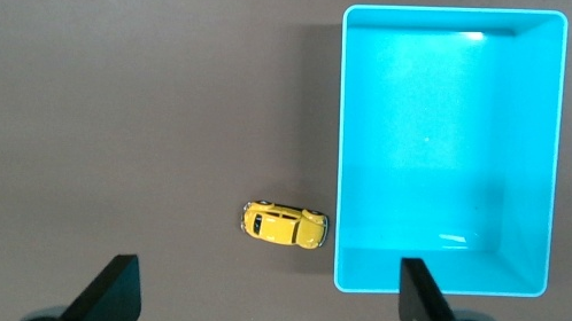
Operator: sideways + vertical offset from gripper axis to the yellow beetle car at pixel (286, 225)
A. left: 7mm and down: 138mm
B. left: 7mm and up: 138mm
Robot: A.
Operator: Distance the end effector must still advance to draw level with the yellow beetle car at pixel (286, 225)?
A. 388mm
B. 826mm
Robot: A.
